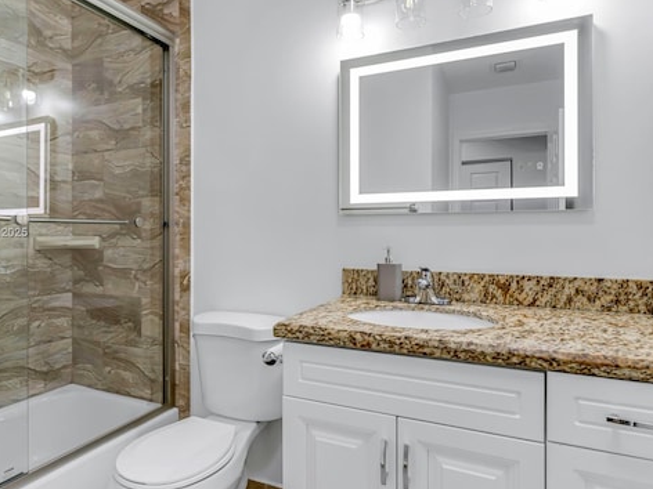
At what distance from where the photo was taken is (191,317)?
2.07 m

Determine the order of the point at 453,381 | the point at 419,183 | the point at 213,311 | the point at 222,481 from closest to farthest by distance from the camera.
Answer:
the point at 453,381
the point at 222,481
the point at 419,183
the point at 213,311

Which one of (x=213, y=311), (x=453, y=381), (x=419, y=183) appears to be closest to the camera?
(x=453, y=381)

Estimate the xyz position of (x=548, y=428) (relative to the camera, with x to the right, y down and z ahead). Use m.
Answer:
(0.47, 0.39, 1.02)

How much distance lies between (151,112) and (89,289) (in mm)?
852

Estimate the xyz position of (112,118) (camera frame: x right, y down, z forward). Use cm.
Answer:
(-95, -56, 194)

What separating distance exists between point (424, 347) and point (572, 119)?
909 millimetres

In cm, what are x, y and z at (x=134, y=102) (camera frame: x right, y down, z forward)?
(-87, -64, 199)

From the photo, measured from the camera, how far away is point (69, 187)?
1.81 metres

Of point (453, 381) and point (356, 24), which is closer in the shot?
point (453, 381)

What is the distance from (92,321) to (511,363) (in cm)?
175

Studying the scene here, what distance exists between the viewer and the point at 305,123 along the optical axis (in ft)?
5.92

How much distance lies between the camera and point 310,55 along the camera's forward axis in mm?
1791

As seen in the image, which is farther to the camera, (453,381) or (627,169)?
(627,169)

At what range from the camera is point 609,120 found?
57.3 inches

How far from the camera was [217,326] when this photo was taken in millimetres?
1703

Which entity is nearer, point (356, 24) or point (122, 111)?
point (356, 24)

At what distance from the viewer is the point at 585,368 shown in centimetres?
98

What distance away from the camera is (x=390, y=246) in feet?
5.58

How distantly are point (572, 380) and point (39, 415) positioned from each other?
6.05ft

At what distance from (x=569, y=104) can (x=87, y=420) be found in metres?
2.14

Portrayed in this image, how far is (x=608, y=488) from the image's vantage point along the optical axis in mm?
987

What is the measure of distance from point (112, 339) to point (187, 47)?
138cm
